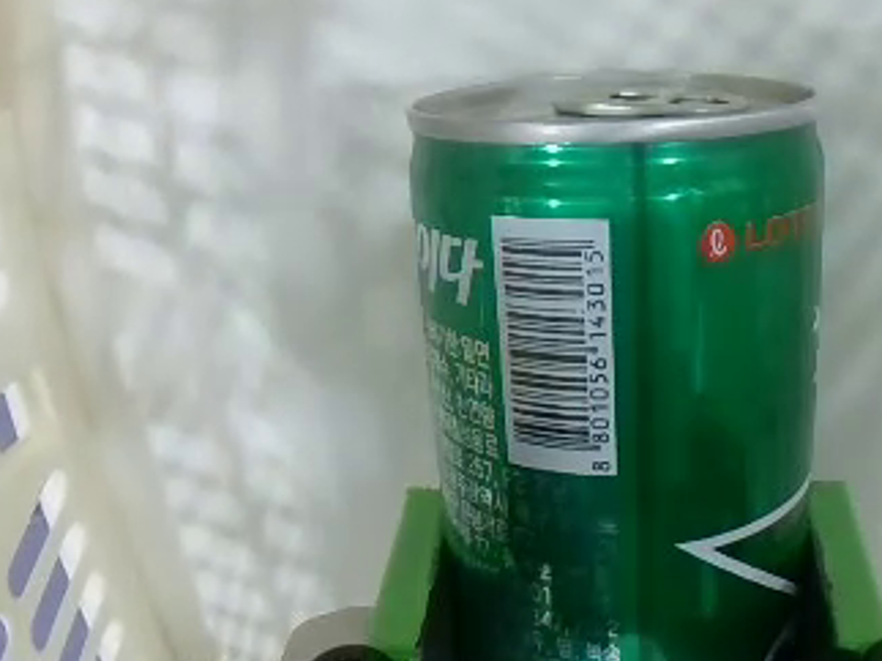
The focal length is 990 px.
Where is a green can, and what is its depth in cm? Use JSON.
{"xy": [618, 482], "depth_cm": 11.1}
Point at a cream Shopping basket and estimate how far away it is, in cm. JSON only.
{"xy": [116, 129], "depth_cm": 16.1}
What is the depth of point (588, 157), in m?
0.102
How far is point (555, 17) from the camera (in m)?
0.153
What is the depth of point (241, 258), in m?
0.167
